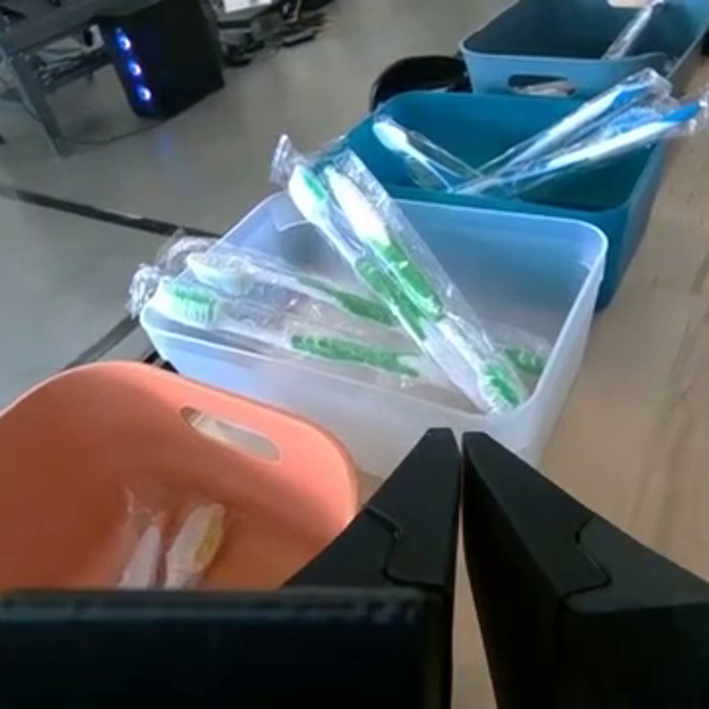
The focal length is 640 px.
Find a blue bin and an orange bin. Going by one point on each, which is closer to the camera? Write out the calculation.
Blue bin: at (509, 65), depth ~ 43.8 cm
Orange bin: at (6, 522), depth ~ 23.4 cm
Compare the depths: 23.4 < 43.8
Closer: orange bin
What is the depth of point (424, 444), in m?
0.100
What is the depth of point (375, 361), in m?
0.294
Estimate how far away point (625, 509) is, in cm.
25.4
